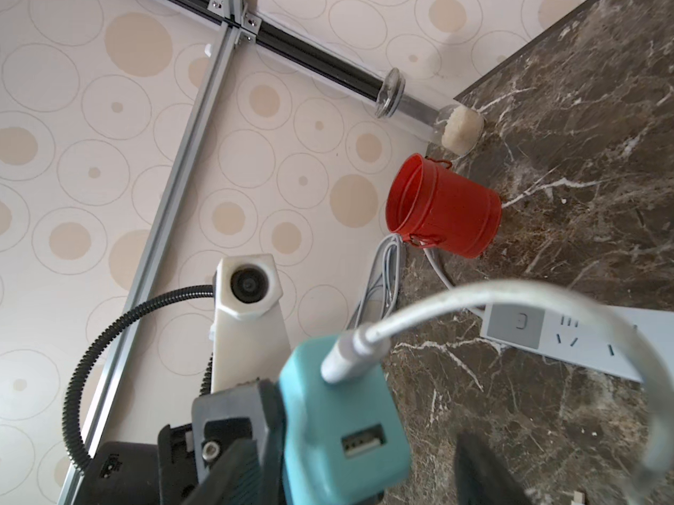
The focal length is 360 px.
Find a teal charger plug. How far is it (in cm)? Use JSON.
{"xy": [345, 442], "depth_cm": 9.4}
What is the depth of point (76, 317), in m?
0.59
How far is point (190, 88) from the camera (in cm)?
65.1
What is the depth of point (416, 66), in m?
0.67
